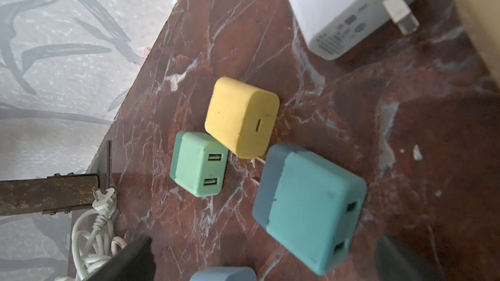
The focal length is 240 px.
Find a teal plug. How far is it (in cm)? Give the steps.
Position in the image: (310, 197)
Endpoints: (257, 193), (355, 226)
Size in the image = sqrt((355 - 257)**2 + (226 - 193)**2) = 103 px
Actual size ~ 4.9 cm
Distance from the camera = focal length * actual size / size in the image = 240 * 4.9 / 103 = 11.4 cm
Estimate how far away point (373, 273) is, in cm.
10.7
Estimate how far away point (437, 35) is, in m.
0.100
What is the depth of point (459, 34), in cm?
9.5
